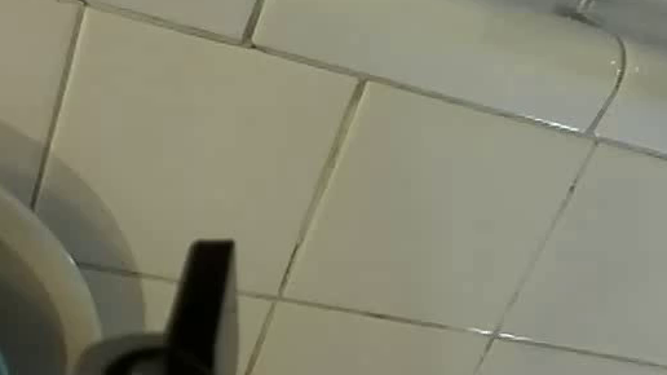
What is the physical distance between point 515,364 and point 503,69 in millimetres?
158

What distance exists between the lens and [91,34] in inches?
13.09

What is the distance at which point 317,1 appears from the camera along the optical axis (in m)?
0.341

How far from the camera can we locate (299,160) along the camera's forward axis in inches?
14.80

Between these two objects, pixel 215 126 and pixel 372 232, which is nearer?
pixel 215 126

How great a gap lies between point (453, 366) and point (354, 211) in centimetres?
10.5

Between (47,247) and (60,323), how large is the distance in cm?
3.9

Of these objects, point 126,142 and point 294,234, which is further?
point 294,234

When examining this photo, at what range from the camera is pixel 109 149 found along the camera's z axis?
35.8cm

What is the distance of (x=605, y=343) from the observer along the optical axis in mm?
462

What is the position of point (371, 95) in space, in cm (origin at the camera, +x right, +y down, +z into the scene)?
(1.5, -3.6, 36.6)

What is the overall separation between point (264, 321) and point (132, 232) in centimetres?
7.4

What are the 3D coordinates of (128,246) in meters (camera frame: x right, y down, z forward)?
(-0.083, 0.024, 0.382)

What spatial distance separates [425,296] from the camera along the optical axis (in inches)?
16.75

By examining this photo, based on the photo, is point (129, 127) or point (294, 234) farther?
point (294, 234)

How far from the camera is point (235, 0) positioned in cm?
33.6

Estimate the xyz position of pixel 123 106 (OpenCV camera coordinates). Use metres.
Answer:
(-0.078, -0.030, 0.350)

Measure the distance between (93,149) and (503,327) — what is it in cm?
20.6

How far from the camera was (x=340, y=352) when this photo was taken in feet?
1.420

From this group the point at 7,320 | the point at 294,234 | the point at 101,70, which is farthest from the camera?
the point at 294,234

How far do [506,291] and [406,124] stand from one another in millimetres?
104

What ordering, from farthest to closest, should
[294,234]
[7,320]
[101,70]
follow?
[294,234]
[7,320]
[101,70]

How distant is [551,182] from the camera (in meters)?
0.404
